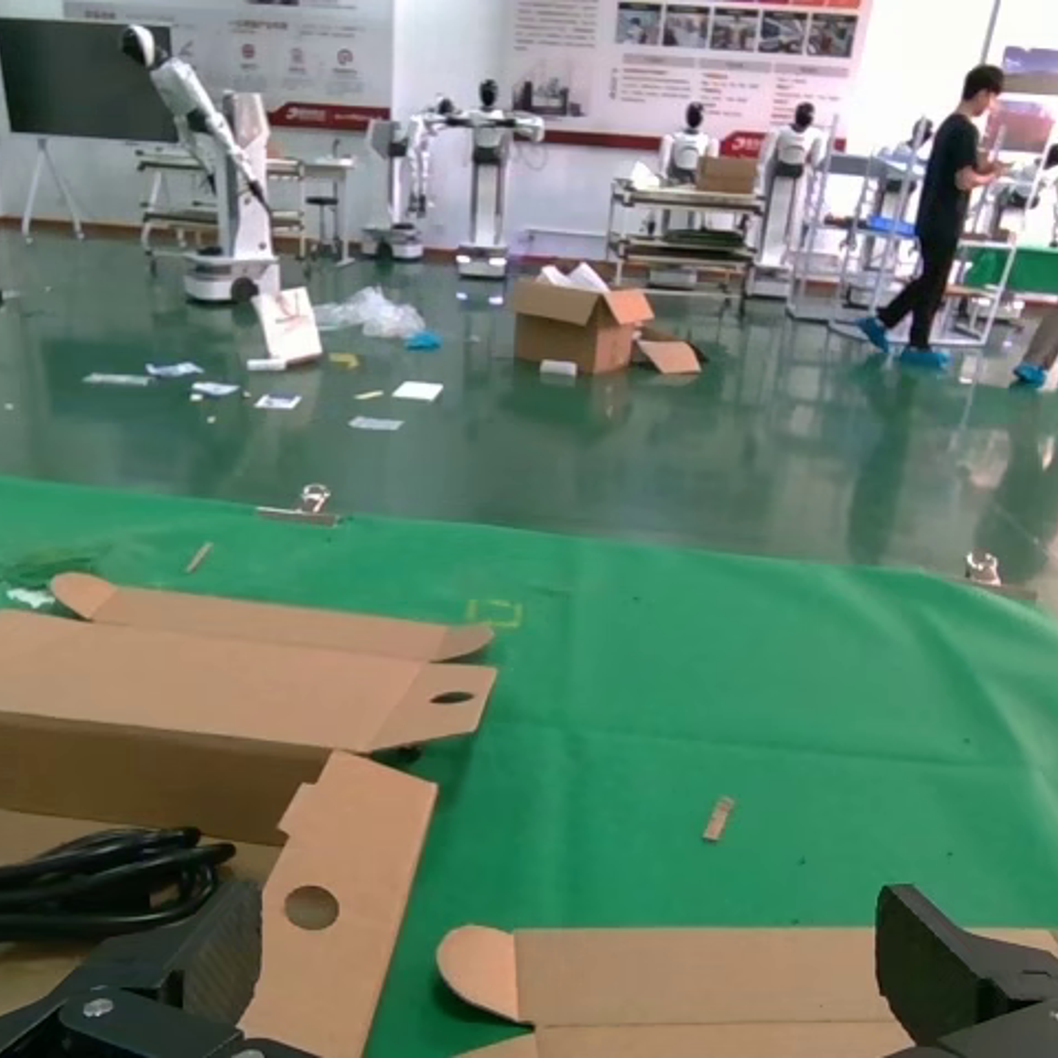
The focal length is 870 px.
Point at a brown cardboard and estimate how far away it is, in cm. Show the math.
Position in the image: (168, 611)
Edges: (54, 593), (481, 647)
Span in the image = √((481 - 54)² + (647 - 593)²) = 430 px
Physical span ≈ 29.6 cm
Distance from the camera = focal length · physical span / span in the image = 870 · 29.6 / 430 = 59.9 cm
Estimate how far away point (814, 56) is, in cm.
550.2
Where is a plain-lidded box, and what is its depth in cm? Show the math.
Position in the image: (585, 329)
Edges: (516, 323), (632, 334)
Span in the image = √((632 - 516)² + (334 - 323)²) = 117 px
Physical span ≈ 59.0 cm
Distance from the camera = focal length · physical span / span in the image = 870 · 59.0 / 117 = 438.7 cm
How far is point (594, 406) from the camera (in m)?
3.837
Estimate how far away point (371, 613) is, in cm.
61.8
